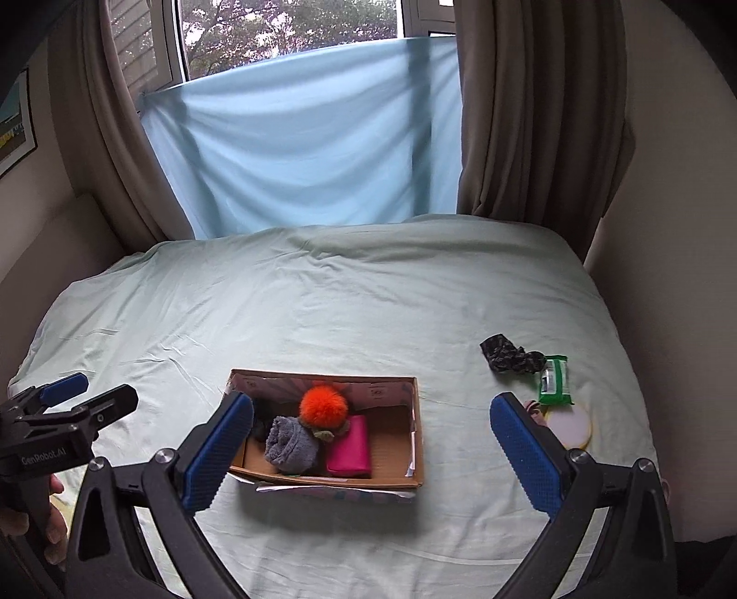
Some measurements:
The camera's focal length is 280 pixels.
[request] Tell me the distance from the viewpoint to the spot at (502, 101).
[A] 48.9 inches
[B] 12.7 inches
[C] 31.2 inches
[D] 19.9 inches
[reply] [D]
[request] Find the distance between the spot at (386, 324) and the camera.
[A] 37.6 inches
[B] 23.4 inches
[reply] [B]
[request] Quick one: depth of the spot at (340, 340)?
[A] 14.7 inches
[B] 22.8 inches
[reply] [B]
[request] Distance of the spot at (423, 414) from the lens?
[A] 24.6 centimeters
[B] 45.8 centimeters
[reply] [B]
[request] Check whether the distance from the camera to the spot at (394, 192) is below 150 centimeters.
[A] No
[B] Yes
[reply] [B]
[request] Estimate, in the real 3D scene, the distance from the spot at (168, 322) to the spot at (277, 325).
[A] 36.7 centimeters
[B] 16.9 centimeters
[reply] [A]
